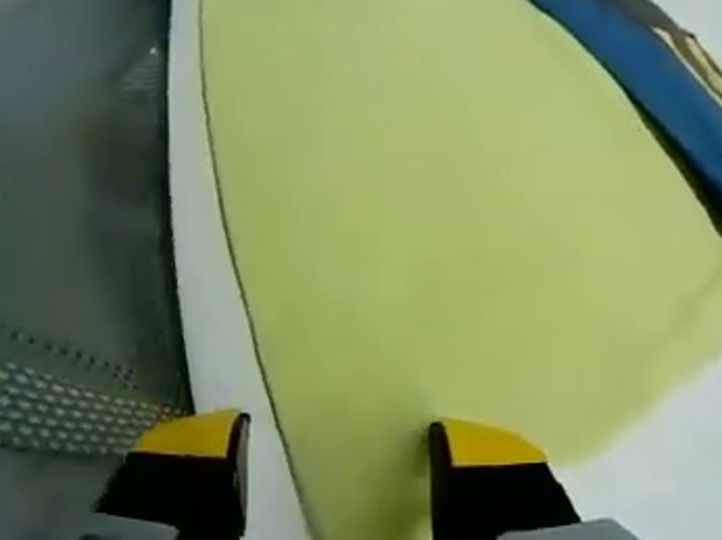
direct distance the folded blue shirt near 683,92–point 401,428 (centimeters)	30.0
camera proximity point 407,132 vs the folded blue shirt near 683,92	point 407,132
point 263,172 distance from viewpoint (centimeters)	16.9
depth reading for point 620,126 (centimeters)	21.0
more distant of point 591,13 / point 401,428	point 591,13
